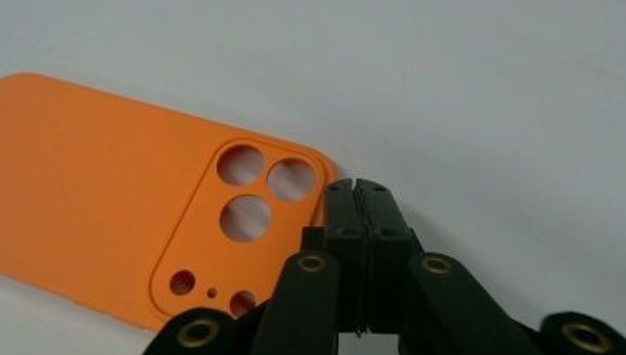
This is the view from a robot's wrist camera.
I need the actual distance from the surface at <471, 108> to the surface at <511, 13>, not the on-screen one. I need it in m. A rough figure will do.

0.07

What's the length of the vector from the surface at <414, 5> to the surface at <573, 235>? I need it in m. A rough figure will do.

0.13

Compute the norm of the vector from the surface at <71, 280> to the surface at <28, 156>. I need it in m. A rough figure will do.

0.06

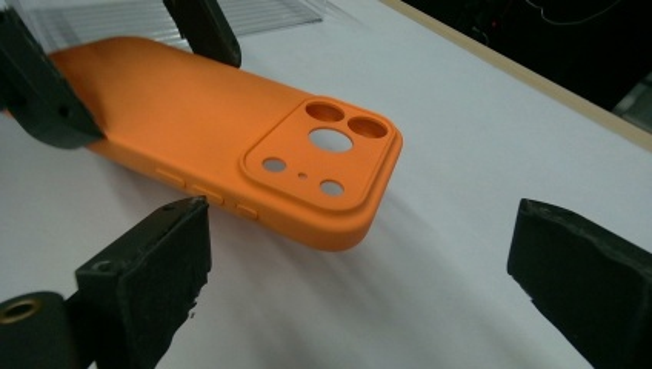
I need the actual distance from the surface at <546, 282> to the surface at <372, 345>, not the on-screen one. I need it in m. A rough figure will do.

0.09

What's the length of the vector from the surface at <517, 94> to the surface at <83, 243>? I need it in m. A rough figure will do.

0.36

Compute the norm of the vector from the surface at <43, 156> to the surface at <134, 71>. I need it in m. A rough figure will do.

0.09

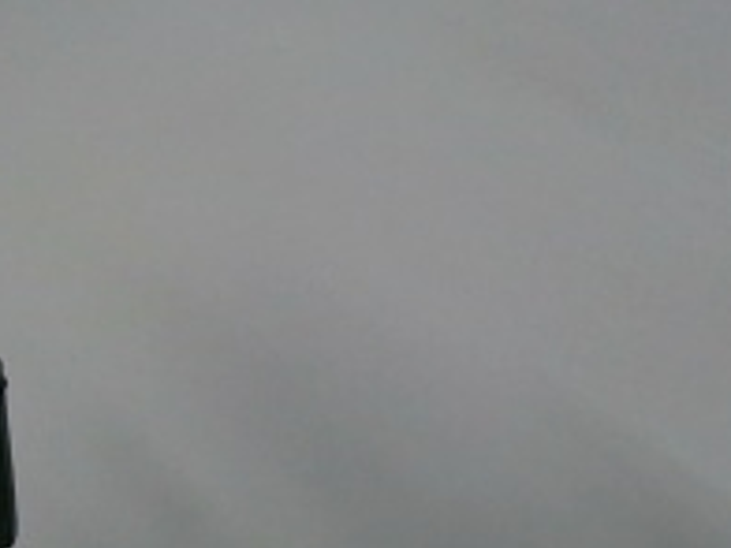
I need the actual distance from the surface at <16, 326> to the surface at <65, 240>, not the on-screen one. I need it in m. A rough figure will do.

0.03

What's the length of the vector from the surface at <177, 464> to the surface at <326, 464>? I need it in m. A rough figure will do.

0.03

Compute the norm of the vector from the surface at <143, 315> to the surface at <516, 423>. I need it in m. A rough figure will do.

0.08

